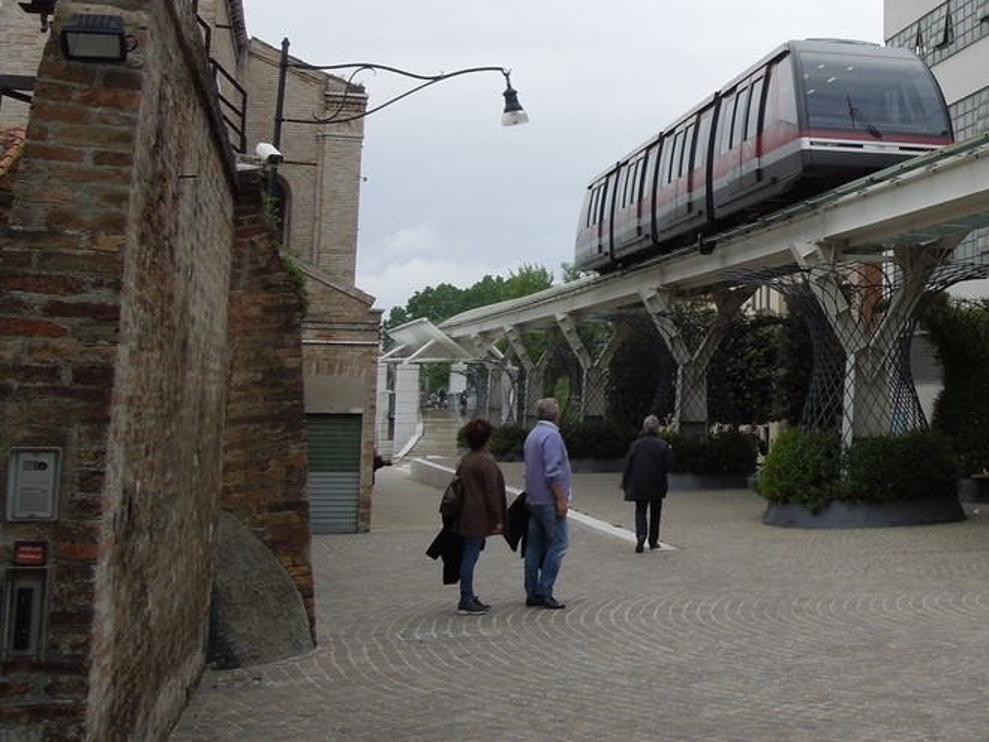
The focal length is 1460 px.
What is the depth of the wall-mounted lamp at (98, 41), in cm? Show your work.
Endpoints: (59, 39), (128, 39)
True size ≈ 22.7 cm
Apparent size = 128 − 59 = 69 px
Depth = focal length × true size ÷ apparent size = 1460 × 22.7 ÷ 69 = 480.3 cm
